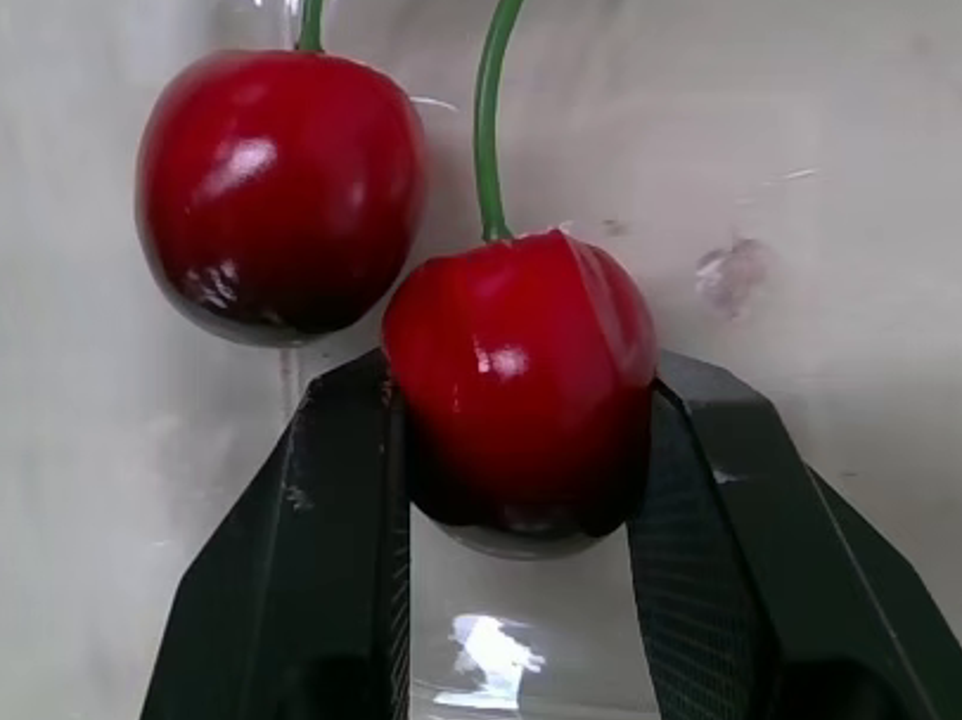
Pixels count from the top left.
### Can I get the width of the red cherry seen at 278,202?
Just about 2.8 centimetres.

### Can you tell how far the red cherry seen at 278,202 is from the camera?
It's 8.3 centimetres away.

